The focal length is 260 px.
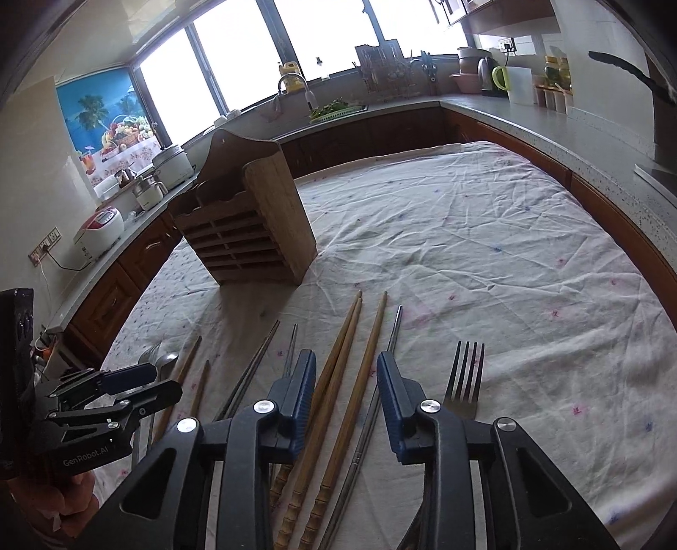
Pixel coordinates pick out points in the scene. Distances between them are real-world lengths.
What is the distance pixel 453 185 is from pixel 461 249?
16.1 centimetres

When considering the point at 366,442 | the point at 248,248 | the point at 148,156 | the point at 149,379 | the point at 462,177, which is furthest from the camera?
the point at 148,156

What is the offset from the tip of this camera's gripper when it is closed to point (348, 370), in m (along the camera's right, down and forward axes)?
(0.002, 0.024, 0.061)

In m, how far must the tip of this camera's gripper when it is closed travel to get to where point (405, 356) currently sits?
0.071

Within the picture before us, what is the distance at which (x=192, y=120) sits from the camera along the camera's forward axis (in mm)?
1620

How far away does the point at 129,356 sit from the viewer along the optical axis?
288 millimetres

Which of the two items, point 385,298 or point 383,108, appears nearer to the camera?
point 385,298

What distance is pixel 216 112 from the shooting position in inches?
62.53

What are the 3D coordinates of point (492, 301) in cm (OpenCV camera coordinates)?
(12.2, 0.9, 19.0)

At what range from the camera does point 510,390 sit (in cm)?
13.6

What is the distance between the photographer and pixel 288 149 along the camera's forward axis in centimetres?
115.4

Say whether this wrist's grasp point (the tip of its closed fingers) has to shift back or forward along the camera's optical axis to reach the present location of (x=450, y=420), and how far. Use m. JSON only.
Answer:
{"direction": "back", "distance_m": 0.058}

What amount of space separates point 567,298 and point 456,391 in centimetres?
12.9

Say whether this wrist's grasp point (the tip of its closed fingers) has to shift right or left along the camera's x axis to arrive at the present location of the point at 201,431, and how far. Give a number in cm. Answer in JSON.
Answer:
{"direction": "left", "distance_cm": 4.7}

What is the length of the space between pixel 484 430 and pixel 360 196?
15.22 inches

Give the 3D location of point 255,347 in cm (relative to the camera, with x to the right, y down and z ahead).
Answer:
(-8.4, 5.5, 23.4)

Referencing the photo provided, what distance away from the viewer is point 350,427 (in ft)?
0.510

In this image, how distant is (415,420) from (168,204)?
0.334 metres

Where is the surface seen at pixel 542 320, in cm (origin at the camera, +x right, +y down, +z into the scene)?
(15.4, 2.4, 15.9)

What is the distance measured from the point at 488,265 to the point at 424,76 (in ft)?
5.014

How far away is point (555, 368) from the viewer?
0.427 feet

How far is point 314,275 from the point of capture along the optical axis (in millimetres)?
286

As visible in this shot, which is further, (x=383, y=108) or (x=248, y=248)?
(x=383, y=108)

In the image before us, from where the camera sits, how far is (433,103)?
2.992 feet

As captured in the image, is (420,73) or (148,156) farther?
(148,156)

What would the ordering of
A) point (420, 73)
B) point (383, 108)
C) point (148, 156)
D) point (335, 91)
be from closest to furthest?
point (383, 108), point (420, 73), point (335, 91), point (148, 156)

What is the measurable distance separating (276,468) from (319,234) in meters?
0.283
